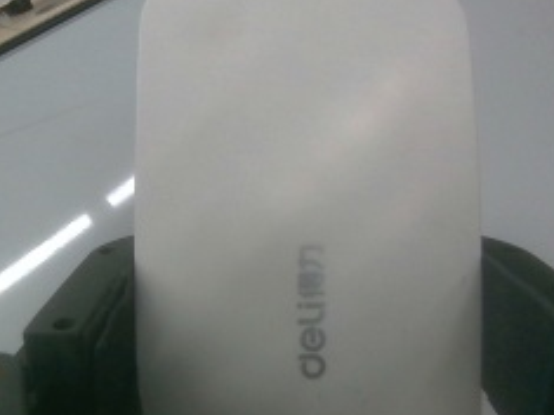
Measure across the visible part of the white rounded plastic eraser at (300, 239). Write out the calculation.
Actual size ≈ 6.0 cm
Opposite edges: (137, 239), (479, 239)
Apparent size = 479 - 137 = 342 px
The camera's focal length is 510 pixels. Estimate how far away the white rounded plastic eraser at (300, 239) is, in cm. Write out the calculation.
Distance from the camera = focal length · actual size / apparent size = 510 · 6.0 / 342 = 8.9 cm
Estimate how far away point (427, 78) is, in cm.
9.4
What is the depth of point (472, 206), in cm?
9.1
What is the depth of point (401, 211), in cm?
9.0
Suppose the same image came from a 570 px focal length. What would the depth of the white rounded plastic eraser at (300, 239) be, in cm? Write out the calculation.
Distance from the camera = focal length · actual size / apparent size = 570 · 6.0 / 342 = 10.0 cm
